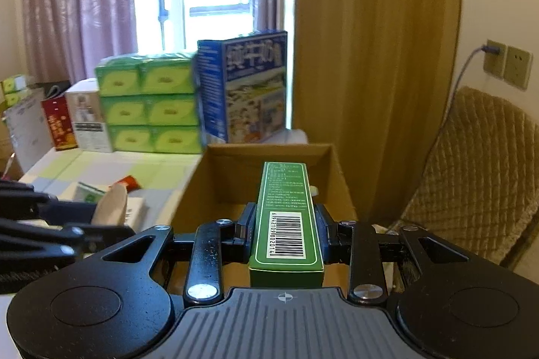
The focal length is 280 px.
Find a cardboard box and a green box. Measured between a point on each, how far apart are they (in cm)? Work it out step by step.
Cardboard box: pixel (82, 98), depth ~ 60.1 cm
Green box: pixel (286, 253), depth ~ 9.0 cm
Gap across the image ~ 55.4 cm
Depth gap = 60.1 - 9.0 = 51.1 cm
Straight-line distance = sqrt(gap across the image**2 + depth gap**2) = sqrt(55.4**2 + 51.1**2) = 75.4 cm
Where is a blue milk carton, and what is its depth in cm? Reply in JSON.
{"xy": [242, 72], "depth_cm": 61.8}
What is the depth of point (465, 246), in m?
0.571
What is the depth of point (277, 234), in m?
0.101
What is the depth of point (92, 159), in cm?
64.6
